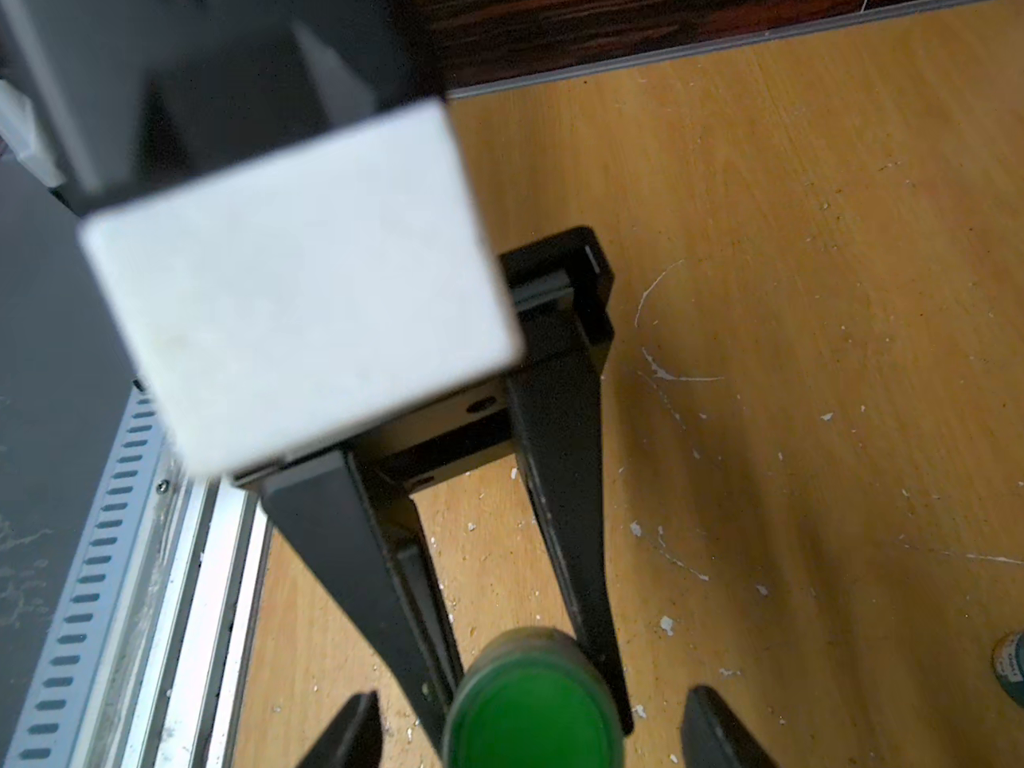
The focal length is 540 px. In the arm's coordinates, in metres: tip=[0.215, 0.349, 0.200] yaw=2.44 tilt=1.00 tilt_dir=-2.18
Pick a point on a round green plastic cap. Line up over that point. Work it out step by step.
Round green plastic cap: pixel (532, 754)
Going straight down, the gripper lands at: (520, 719)
Gap right in the image ~ 0.002 m
Gap up in the image ~ -0.005 m
Image right, in the arm's axes = (cos(yaw), sin(yaw)) = (cos(2.44), sin(2.44)) = (-0.764, 0.645)
Image up, in the arm's axes = (-sin(yaw), cos(yaw)) = (-0.645, -0.764)
Move = gap right * image right + gap up * image up = 0.002 * (-0.764, 0.645) + (-0.005) * (-0.645, -0.764) = (0.002, 0.005) m
Target = tip + move = (0.215, 0.349) + (0.002, 0.005) = (0.217, 0.354) m
Length of the move = sqrt(0.002**2 + 0.005**2) = 0.005 m
Lined up before moving (within 0.02 m)? 0.005 < 0.02, so yes
